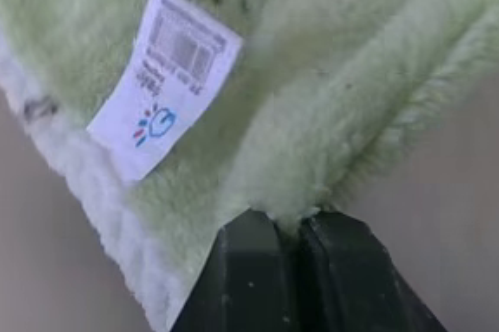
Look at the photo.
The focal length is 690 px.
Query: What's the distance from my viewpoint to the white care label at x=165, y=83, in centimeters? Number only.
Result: 12.3
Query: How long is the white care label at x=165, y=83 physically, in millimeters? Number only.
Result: 35
